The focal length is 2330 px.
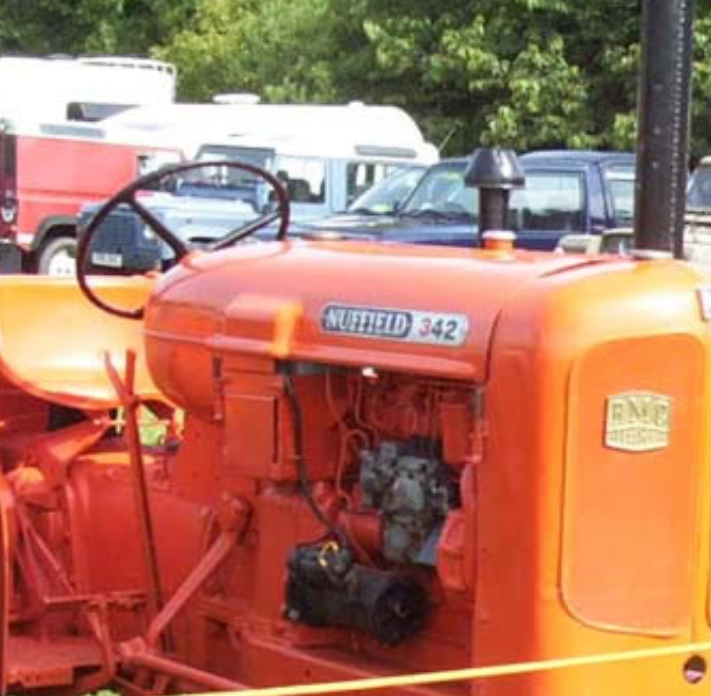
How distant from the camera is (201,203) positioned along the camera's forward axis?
73.0ft

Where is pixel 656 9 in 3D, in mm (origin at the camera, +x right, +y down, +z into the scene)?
(626, -703, 4872)

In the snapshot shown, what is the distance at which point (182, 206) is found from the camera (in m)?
22.1

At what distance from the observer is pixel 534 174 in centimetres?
1867

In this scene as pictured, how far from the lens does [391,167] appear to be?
25290 millimetres

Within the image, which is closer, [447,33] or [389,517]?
[389,517]

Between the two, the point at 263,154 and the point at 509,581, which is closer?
the point at 509,581

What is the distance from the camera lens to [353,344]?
4.29 meters

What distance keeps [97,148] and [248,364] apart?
67.6 ft

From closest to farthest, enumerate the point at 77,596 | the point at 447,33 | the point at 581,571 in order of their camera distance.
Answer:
the point at 581,571, the point at 77,596, the point at 447,33

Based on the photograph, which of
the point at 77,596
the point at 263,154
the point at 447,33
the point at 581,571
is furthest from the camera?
the point at 447,33

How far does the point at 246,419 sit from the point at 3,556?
68cm

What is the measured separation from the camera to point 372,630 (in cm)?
421

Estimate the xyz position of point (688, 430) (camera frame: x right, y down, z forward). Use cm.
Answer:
(56, 14, 388)

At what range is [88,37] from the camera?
1559 inches

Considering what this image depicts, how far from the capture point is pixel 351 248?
4.68 m

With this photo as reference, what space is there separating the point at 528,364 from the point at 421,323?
0.32 m

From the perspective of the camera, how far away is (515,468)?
3872 millimetres

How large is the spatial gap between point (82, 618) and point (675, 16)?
1831 millimetres

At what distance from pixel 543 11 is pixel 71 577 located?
80.3 feet

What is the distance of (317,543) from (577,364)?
785 millimetres

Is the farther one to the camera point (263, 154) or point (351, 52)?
point (351, 52)

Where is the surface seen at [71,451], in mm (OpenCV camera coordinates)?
(-652, 238, 5327)
